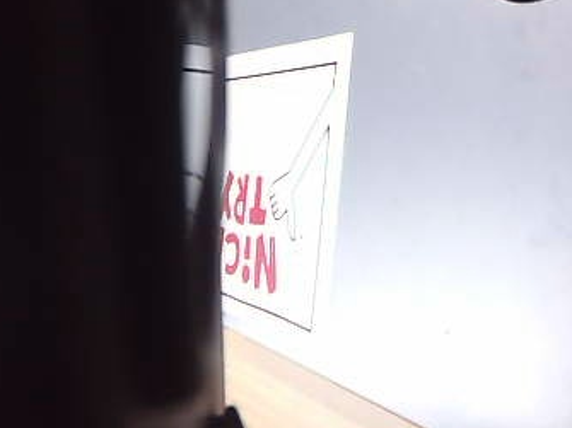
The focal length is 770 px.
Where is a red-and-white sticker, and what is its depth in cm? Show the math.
Location: (282, 188)
Edge pixels: (272, 313), (292, 45)
Span in pixels = sqrt((292 - 272)^2 + (313 - 45)^2) = 269 px
Physical span ≈ 8.4 cm
Distance = focal length * physical span / span in pixels = 770 * 8.4 / 269 = 24.0 cm
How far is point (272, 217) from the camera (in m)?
0.245
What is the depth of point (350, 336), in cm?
20.2
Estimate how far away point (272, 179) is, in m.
0.247
